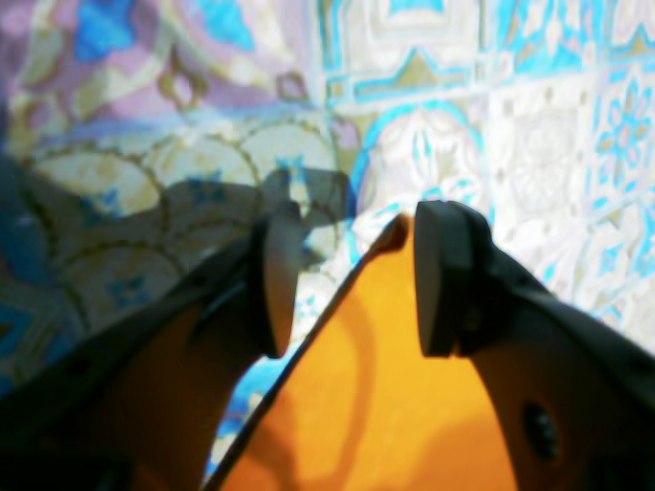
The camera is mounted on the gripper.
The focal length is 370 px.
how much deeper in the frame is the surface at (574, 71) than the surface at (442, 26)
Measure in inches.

1.6 in

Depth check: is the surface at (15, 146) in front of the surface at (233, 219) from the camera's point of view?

yep

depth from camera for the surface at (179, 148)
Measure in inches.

4.7 in

